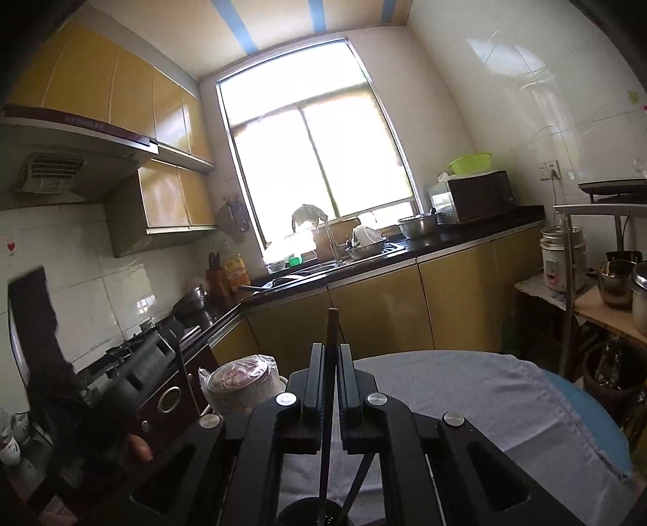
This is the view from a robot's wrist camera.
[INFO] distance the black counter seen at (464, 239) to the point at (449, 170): 2.1 ft.
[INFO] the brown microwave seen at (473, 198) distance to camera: 3.7 ft.
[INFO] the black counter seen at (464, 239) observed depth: 3.4 ft.
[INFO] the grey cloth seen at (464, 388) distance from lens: 1.3 ft.
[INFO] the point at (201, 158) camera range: 4.4 ft.
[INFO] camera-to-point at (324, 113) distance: 4.9 ft.
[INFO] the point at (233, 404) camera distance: 1.3 ft.
